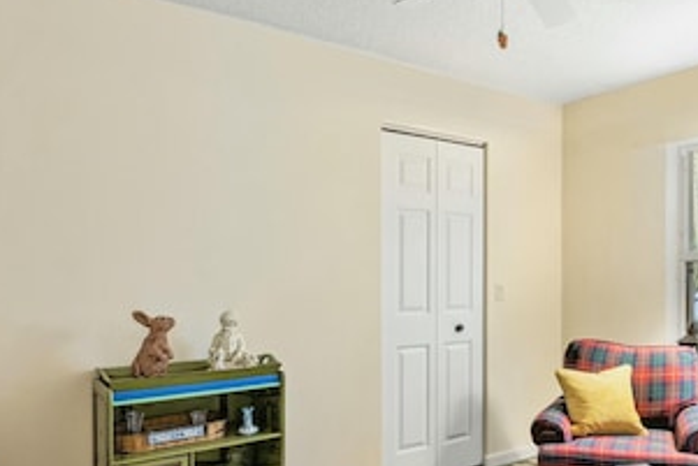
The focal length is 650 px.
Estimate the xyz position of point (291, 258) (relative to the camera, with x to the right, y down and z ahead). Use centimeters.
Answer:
(-26, 14, 349)

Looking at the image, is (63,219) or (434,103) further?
(434,103)

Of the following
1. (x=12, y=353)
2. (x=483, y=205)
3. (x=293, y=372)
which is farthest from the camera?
(x=483, y=205)

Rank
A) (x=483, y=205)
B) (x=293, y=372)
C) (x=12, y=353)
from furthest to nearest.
(x=483, y=205) > (x=293, y=372) > (x=12, y=353)

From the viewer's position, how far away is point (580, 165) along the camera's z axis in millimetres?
4359

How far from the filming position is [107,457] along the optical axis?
9.19 feet

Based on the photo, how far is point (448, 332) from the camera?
404 centimetres

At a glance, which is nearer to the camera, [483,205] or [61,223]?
[61,223]

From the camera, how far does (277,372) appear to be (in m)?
3.06

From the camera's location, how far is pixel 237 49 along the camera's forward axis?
339 cm

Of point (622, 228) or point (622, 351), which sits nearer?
point (622, 351)

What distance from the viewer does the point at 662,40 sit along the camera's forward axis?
3190 mm

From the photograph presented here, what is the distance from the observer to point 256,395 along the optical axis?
10.6 ft

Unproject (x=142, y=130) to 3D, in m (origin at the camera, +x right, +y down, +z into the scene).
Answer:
(-0.88, -0.45, 3.18)

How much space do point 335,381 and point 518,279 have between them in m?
1.48

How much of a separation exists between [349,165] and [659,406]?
213 cm

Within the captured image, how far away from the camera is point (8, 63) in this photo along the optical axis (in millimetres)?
2955

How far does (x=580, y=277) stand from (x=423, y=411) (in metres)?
1.46

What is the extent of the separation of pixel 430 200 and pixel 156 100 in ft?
5.27

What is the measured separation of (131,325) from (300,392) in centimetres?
90

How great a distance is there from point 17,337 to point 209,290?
2.48 ft

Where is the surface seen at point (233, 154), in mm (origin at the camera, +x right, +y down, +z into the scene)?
(-524, -381, 3360)

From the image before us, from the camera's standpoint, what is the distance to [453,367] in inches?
160
